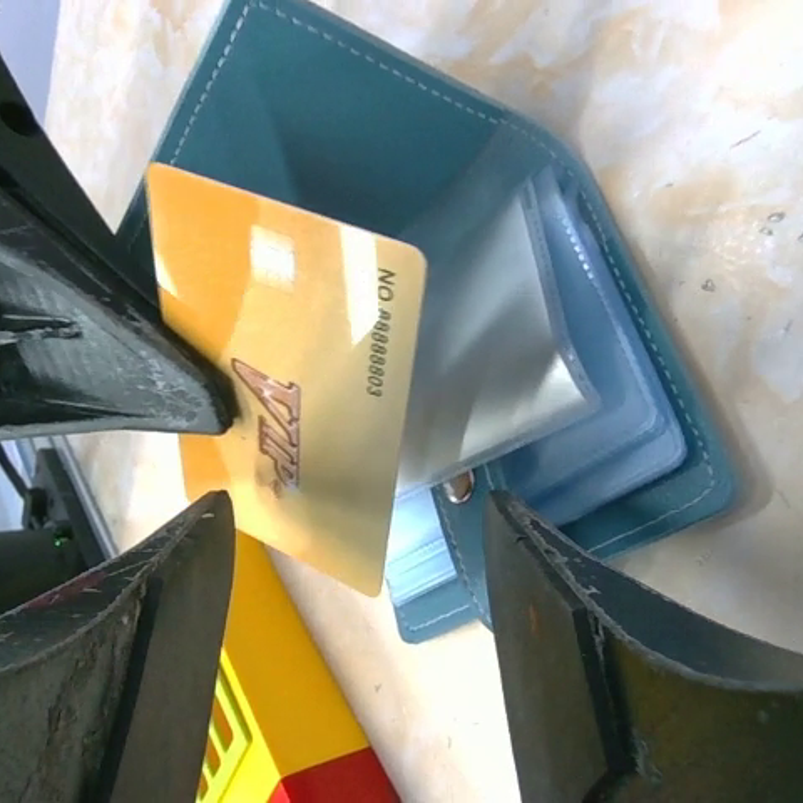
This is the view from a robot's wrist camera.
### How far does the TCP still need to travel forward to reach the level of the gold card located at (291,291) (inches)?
0.5 inches

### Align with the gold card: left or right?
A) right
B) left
B

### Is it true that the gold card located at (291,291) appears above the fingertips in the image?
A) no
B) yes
B

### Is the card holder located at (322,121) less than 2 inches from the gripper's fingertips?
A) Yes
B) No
B

